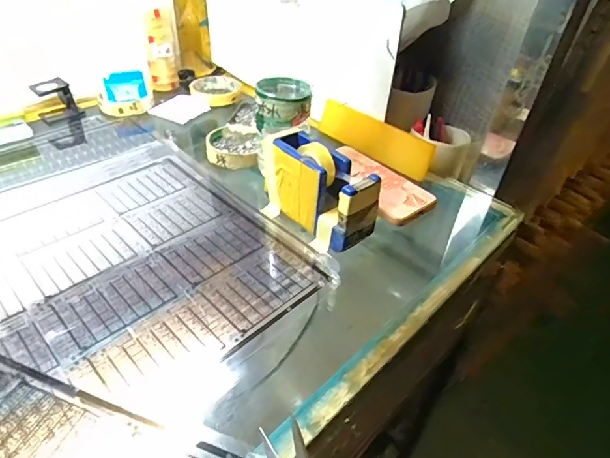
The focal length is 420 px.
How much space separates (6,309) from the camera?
361mm

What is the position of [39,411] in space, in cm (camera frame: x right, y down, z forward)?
(-18.3, 12.6, 29.2)

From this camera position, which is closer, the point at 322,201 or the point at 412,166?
the point at 322,201

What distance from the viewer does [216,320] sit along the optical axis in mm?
361

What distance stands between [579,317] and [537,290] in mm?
140

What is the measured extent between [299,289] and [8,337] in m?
0.240

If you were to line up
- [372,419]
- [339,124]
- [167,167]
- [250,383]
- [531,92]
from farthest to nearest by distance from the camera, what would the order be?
1. [372,419]
2. [339,124]
3. [167,167]
4. [531,92]
5. [250,383]

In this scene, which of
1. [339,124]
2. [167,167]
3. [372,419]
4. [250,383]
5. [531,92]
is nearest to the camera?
[250,383]

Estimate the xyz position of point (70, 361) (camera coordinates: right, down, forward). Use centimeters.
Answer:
(-18.0, 10.1, 32.5)

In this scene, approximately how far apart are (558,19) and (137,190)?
0.484 metres

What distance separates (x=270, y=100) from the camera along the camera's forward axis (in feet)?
1.536

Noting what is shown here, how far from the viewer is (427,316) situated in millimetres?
389

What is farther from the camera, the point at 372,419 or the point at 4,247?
the point at 372,419

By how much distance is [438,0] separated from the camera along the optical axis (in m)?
0.551

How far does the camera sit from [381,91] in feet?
1.881

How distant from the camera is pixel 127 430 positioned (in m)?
0.278

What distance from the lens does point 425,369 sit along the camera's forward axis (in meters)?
1.038

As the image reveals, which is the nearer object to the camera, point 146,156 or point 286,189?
point 286,189

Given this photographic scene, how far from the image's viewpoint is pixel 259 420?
306 millimetres

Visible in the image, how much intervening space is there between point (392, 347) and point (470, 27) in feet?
1.509

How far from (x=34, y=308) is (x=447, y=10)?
1.932 feet

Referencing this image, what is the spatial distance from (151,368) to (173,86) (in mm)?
574

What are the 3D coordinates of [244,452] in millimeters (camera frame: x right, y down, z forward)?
(-38, 139, 262)
